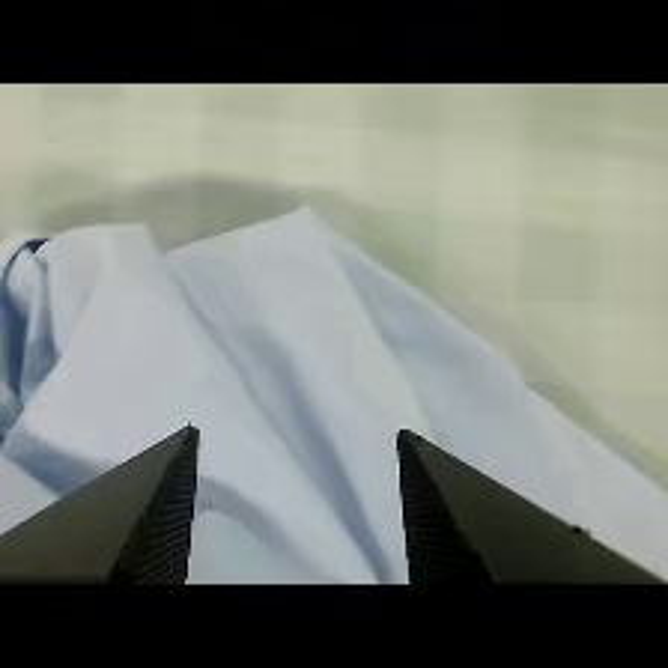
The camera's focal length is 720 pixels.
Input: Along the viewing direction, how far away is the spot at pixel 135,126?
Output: Roughly 34.8 centimeters from the viewpoint.
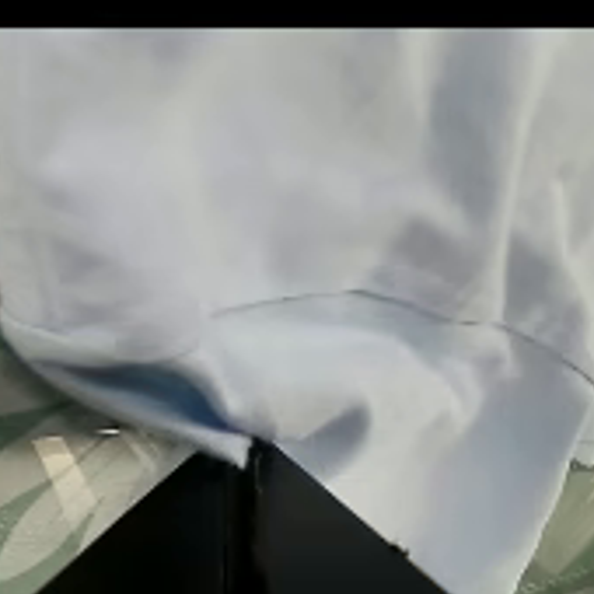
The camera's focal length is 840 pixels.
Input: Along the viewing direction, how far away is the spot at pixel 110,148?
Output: Roughly 12.4 centimeters from the viewpoint.
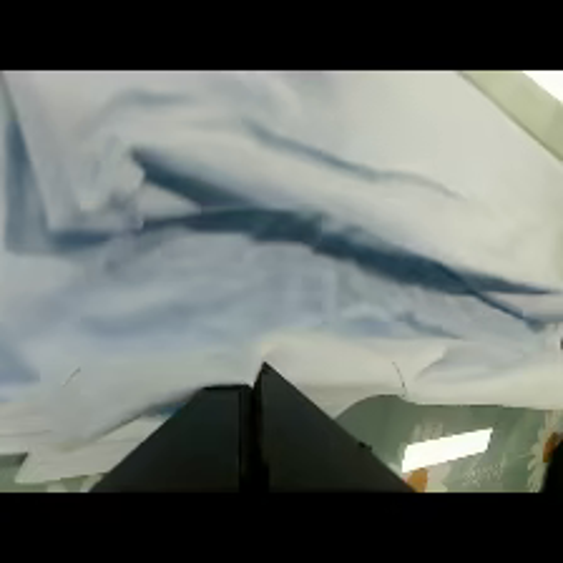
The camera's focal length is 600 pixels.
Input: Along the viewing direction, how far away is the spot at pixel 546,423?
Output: Roughly 66.5 centimeters from the viewpoint.
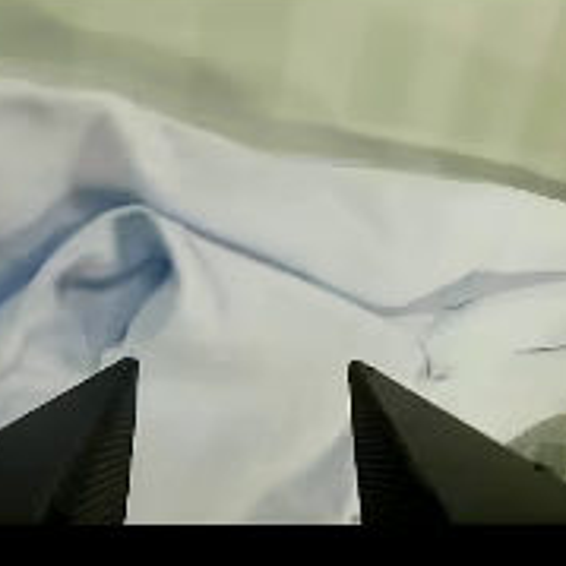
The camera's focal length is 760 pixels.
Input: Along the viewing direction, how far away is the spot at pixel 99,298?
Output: Roughly 22.3 centimeters from the viewpoint.
